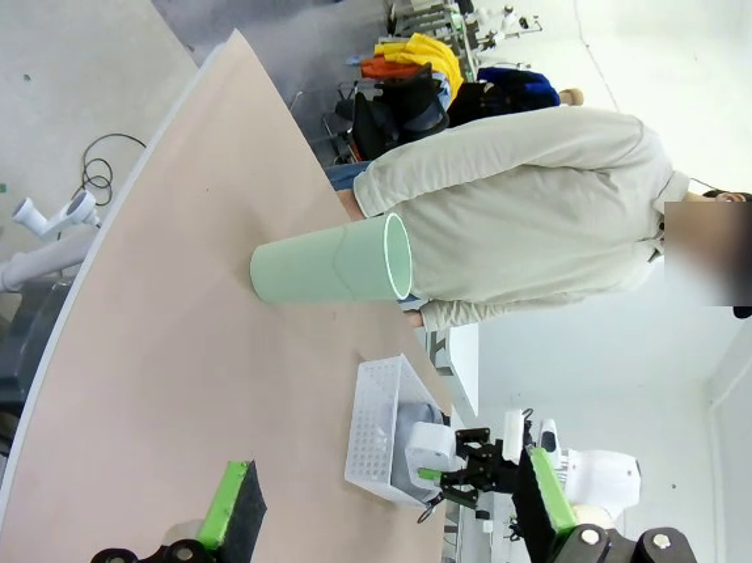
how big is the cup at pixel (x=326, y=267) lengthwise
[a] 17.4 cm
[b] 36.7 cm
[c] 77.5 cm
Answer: [a] 17.4 cm
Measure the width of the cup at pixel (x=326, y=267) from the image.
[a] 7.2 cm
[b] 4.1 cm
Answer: [a] 7.2 cm
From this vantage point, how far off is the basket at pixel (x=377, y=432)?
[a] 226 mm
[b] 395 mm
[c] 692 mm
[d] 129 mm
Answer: [c] 692 mm
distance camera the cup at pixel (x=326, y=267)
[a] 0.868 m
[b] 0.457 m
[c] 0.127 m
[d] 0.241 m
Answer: [b] 0.457 m
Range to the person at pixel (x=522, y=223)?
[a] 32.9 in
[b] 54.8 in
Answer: [a] 32.9 in
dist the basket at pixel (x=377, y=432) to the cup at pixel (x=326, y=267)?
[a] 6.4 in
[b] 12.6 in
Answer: [b] 12.6 in
